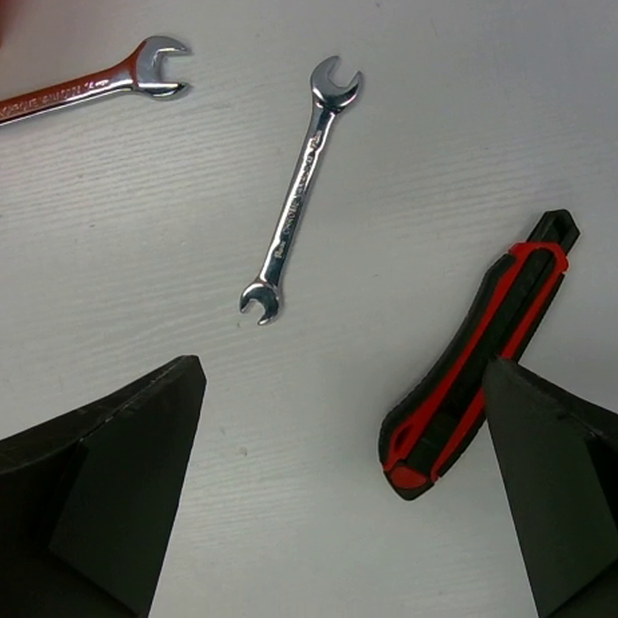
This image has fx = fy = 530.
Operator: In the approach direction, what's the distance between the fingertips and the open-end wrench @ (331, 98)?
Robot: Roughly 6.2 in ahead of the tips.
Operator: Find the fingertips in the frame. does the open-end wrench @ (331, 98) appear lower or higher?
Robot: In the frame, the open-end wrench @ (331, 98) appears higher than the fingertips.
